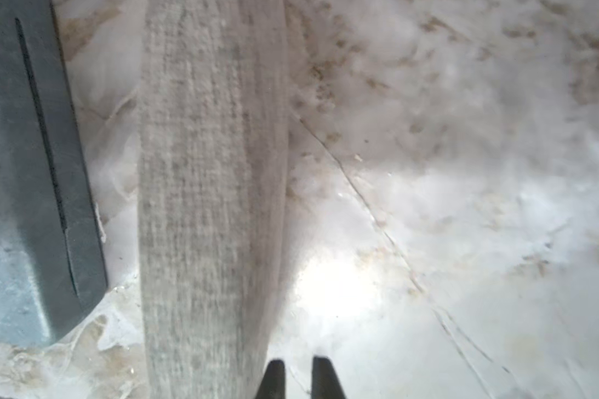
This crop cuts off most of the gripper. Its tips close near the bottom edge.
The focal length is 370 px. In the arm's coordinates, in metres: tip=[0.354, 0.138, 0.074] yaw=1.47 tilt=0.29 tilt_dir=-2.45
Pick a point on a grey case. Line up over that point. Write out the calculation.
Grey case: at (209, 155)
Going straight down, the gripper lands at: (333, 264)
Offset right in the image ≈ -0.021 m
Offset up in the image ≈ 0.055 m
Image right, in the arm's axes = (cos(yaw), sin(yaw)) = (cos(1.47), sin(1.47)) = (0.101, 0.995)
Image up, in the arm's axes = (-sin(yaw), cos(yaw)) = (-0.995, 0.101)
Move = offset right × image right + offset up × image up = -0.021 × (0.101, 0.995) + 0.055 × (-0.995, 0.101) = (-0.057, -0.015) m
Goal = tip + move = (0.354, 0.138) + (-0.057, -0.015) = (0.297, 0.123) m
Distance to move = √((-0.057)² + (-0.015)²) = 0.059 m
Lined up already (within 0.02 m)? 0.059 ≥ 0.02, so no
